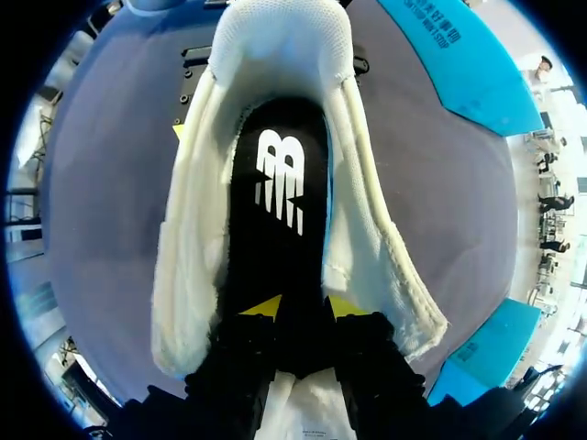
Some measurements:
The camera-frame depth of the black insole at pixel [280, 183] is 4 inches.
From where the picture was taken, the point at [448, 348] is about 8 inches away.
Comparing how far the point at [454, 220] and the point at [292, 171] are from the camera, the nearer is the point at [292, 171].
